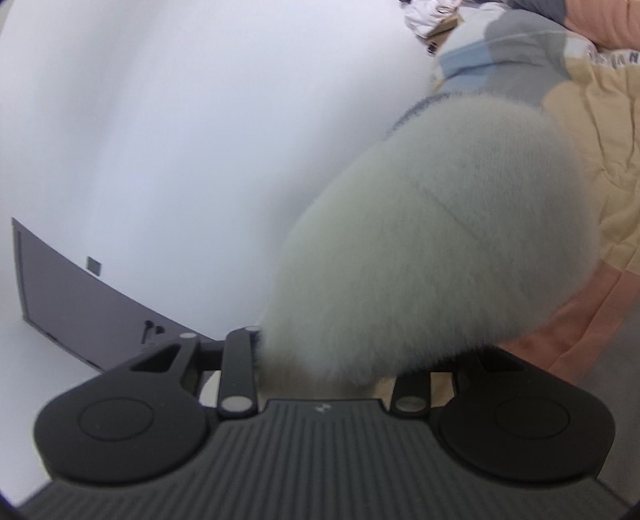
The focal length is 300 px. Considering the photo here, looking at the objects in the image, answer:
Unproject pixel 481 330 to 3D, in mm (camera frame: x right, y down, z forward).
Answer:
(38, 19, 64)

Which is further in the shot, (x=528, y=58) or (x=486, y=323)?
(x=528, y=58)

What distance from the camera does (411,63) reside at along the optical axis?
837mm

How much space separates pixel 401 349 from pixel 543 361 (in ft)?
0.553

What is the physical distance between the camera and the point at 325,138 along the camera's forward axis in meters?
0.962

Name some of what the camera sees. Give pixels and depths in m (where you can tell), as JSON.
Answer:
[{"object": "bedspread", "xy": [608, 133]}, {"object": "plain pale rounded mass", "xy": [440, 255], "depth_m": 0.063}]

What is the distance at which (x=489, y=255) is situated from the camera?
6.0cm

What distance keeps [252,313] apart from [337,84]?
1016mm

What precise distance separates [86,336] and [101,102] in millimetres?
1415

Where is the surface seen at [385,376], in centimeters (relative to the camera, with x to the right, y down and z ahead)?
(1.5, 3.2, 7.0)

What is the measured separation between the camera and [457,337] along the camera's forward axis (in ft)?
0.214

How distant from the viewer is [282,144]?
37.91 inches

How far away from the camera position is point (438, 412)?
5.4cm

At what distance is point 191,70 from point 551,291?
3.589 feet

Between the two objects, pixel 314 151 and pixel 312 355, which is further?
pixel 314 151

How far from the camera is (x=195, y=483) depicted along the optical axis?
1.33 inches

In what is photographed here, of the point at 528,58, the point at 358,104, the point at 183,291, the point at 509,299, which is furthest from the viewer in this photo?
the point at 183,291

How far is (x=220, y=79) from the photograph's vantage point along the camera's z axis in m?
0.828
